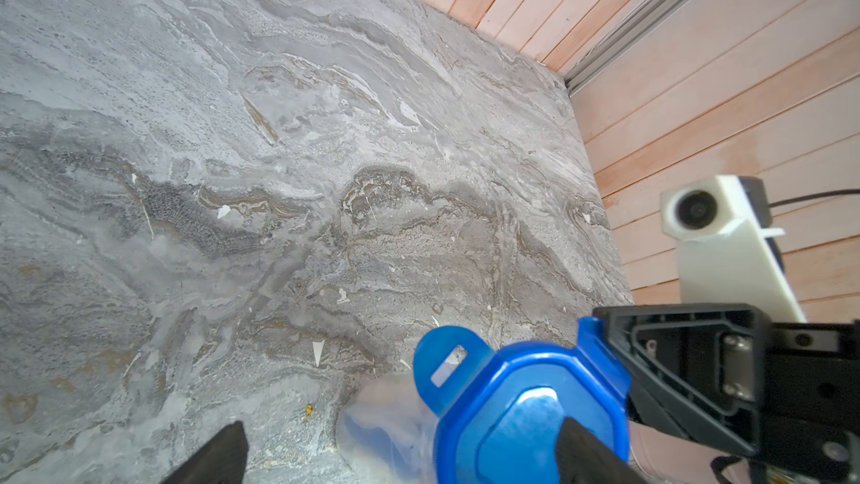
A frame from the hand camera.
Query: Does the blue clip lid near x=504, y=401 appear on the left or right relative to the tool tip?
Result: right
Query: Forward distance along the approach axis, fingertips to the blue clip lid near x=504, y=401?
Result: roughly 2.6 centimeters
